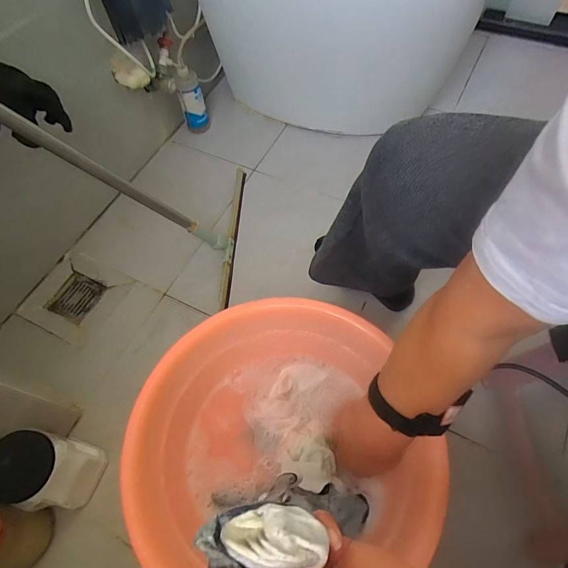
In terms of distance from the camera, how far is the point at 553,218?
0.651 feet

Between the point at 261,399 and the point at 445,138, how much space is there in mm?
410

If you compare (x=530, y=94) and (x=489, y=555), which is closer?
(x=489, y=555)

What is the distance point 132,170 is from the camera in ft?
3.074

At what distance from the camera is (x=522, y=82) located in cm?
110.5

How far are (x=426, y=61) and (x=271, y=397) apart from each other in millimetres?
890

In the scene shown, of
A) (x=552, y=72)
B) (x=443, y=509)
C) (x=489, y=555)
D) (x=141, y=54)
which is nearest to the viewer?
(x=443, y=509)

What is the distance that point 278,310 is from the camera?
544 millimetres

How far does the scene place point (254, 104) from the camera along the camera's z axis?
112.8 centimetres

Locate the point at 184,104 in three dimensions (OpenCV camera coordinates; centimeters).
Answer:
(-25.7, -46.3, 98.9)

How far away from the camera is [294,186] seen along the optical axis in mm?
956

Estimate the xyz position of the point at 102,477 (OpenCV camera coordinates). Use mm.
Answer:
(-317, 338, 669)

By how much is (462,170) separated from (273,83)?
33.67 inches

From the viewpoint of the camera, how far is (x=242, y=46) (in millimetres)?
964

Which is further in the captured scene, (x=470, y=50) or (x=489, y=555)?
(x=470, y=50)

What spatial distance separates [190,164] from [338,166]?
1.214ft

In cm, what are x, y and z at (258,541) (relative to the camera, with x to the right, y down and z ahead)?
(-1.4, 14.4, 21.4)

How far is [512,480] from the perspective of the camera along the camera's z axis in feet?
2.040

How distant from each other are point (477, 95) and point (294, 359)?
3.267 ft

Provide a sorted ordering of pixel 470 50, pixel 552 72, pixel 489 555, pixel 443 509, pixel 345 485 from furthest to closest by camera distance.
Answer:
pixel 470 50 > pixel 552 72 > pixel 489 555 > pixel 345 485 > pixel 443 509

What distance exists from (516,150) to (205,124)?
88.8 cm

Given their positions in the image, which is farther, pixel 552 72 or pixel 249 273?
pixel 552 72

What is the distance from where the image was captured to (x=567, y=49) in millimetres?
1130
